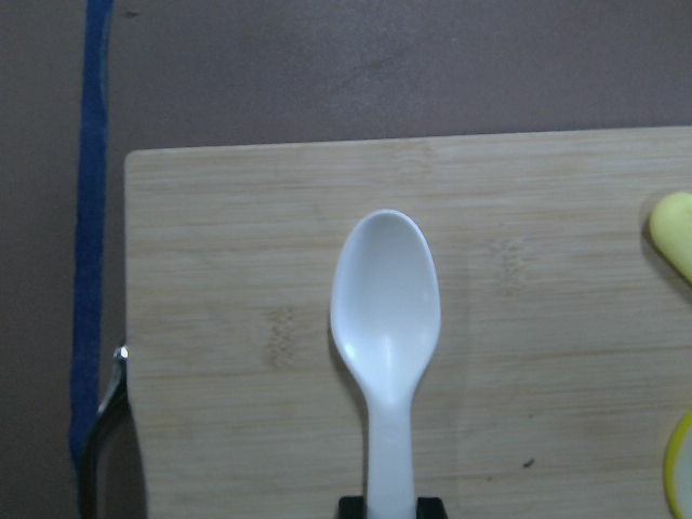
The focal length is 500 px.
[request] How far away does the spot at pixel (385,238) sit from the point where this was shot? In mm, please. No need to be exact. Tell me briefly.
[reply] Depth: 156 millimetres.
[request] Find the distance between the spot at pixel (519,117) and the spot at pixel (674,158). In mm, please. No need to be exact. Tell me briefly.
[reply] Close to 52 millimetres.
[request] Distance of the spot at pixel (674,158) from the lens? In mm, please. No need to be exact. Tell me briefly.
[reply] About 166 millimetres from the camera.
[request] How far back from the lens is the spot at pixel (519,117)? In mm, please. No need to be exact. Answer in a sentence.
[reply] I'd say 179 millimetres.
